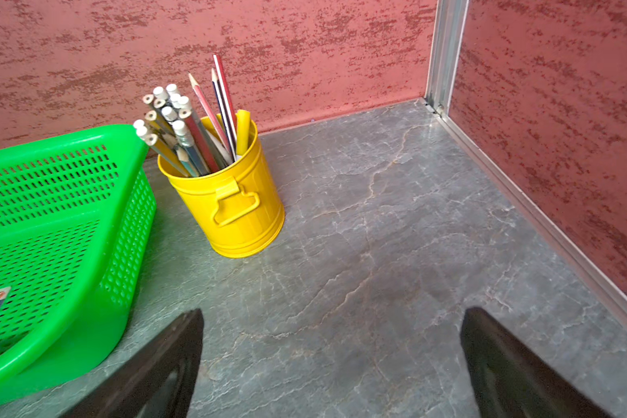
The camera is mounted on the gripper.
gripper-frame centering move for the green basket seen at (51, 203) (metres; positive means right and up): (-0.360, -0.104)
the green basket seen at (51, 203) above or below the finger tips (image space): above
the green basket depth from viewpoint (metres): 0.351
